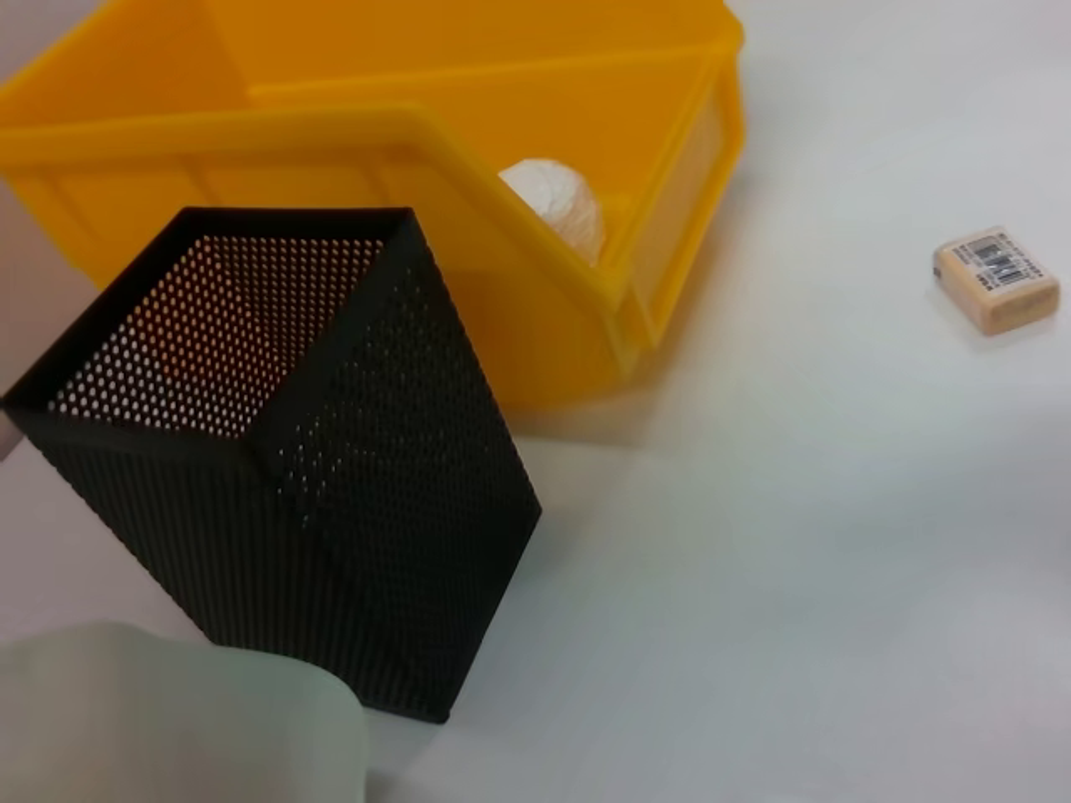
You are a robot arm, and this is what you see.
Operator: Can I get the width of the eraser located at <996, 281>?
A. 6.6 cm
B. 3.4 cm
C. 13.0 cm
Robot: B
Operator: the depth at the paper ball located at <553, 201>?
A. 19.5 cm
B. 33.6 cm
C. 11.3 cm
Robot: B
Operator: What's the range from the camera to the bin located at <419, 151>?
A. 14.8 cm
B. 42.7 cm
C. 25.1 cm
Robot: C
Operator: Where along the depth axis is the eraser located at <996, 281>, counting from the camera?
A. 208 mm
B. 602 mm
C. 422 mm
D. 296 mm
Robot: D
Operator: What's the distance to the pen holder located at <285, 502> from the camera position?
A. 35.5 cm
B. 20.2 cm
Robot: B
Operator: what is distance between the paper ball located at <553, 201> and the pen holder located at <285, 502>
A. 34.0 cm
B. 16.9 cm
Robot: B
